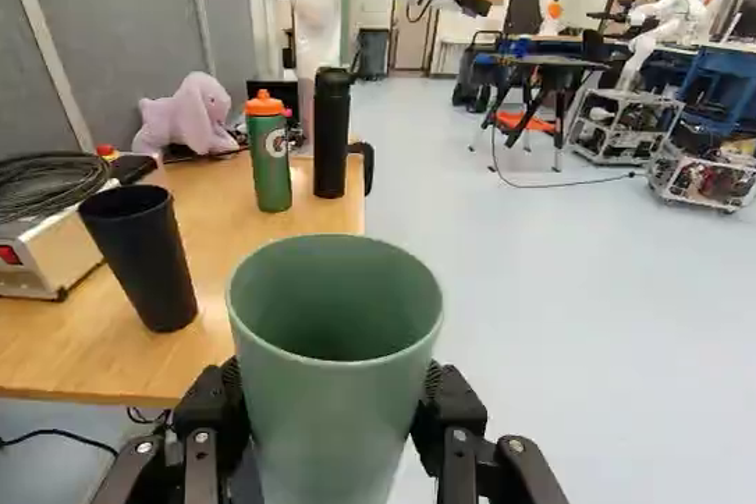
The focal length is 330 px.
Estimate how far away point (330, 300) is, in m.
0.17
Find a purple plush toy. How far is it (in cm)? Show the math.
Position in the image: (188, 117)
Endpoints: (141, 112), (227, 112)
Span in the image = 227 - 141 = 86 px
Physical span: about 22.3 cm
Distance from the camera = focal length * physical span / span in the image = 330 * 22.3 / 86 = 85.6 cm
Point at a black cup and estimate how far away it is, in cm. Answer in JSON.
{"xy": [130, 220], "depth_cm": 32.4}
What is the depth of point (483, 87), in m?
4.87
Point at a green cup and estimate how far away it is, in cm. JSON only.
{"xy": [334, 312], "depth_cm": 16.9}
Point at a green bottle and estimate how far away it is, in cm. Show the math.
Position in the image: (266, 120)
Endpoints: (251, 152), (288, 149)
Span in the image = sqrt((288 - 251)^2 + (152 - 149)^2) = 37 px
Physical span: about 6.9 cm
Distance from the camera = focal length * physical span / span in the image = 330 * 6.9 / 37 = 61.5 cm
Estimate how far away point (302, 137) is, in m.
1.01
